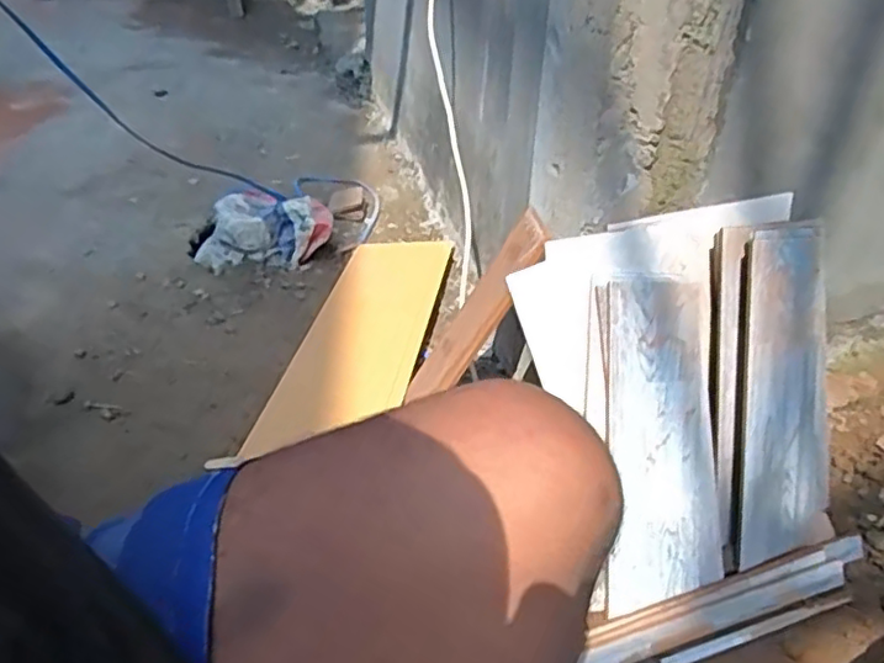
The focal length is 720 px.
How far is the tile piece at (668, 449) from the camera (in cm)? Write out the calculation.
Opposite edges: (655, 279), (664, 599)
Physical size ≈ 37.3 cm
Apparent size = √((664 − 655)² + (599 − 279)²) = 320 px
Depth = focal length × physical size / apparent size = 720 × 37.3 / 320 = 83.9 cm
